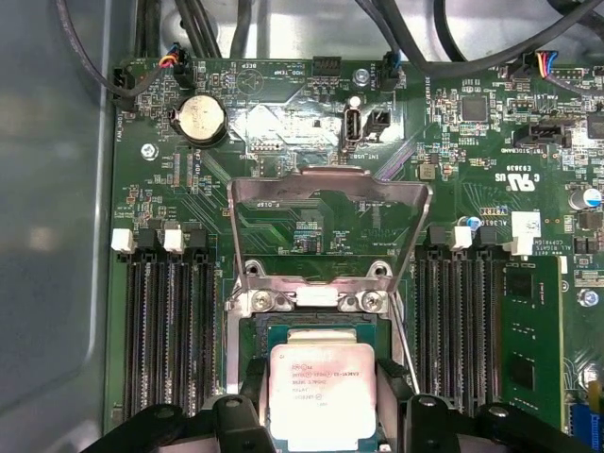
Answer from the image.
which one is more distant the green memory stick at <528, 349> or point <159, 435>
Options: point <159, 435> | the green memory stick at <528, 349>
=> the green memory stick at <528, 349>
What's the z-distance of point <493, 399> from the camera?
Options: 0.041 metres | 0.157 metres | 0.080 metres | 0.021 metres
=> 0.157 metres
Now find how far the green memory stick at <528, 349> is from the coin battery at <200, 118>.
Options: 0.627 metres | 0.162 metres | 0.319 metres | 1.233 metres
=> 0.162 metres
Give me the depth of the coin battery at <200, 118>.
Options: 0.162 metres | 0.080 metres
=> 0.162 metres
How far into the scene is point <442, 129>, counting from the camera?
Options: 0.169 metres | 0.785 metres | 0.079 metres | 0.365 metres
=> 0.169 metres
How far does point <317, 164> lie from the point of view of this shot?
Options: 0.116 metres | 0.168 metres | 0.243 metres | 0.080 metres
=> 0.168 metres
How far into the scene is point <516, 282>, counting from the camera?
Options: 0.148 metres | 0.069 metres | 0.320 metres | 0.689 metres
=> 0.148 metres
